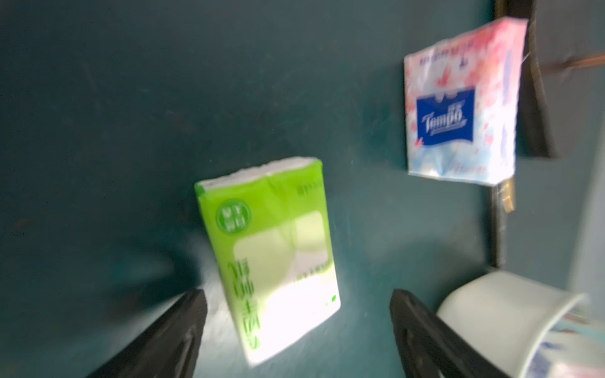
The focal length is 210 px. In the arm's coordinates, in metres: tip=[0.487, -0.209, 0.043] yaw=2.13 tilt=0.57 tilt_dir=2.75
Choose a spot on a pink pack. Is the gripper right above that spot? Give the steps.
Pink pack: pixel (459, 111)
Spot straight below the gripper: (300, 303)
Error right in the picture ≈ 0.092 m
Error up in the picture ≈ 0.083 m
Picture right, in the arm's axes = (cos(yaw), sin(yaw)) = (cos(2.13), sin(2.13)) = (-0.531, 0.848)
Picture up, in the arm's axes = (-sin(yaw), cos(yaw)) = (-0.848, -0.531)
Move = error right × picture right + error up × picture up = 0.092 × (-0.531, 0.848) + 0.083 × (-0.848, -0.531) = (-0.119, 0.034) m
Goal = tip + move = (0.487, -0.209) + (-0.119, 0.034) = (0.368, -0.175) m
Length of the move = √((-0.119)² + 0.034²) = 0.124 m
Lined up (within 0.02 m)? 0.124 ≥ 0.02, so no
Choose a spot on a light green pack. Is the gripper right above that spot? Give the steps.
Light green pack: pixel (271, 255)
Spot straight below the gripper: (300, 303)
Error right in the picture ≈ -0.013 m
Error up in the picture ≈ 0.026 m
Picture right, in the arm's axes = (cos(yaw), sin(yaw)) = (cos(2.13), sin(2.13)) = (-0.531, 0.848)
Picture up, in the arm's axes = (-sin(yaw), cos(yaw)) = (-0.848, -0.531)
Move = error right × picture right + error up × picture up = -0.013 × (-0.531, 0.848) + 0.026 × (-0.848, -0.531) = (-0.015, -0.025) m
Goal = tip + move = (0.487, -0.209) + (-0.015, -0.025) = (0.472, -0.234) m
Length of the move = √((-0.015)² + (-0.025)²) = 0.029 m
Lined up (within 0.02 m)? 0.029 ≥ 0.02, so no
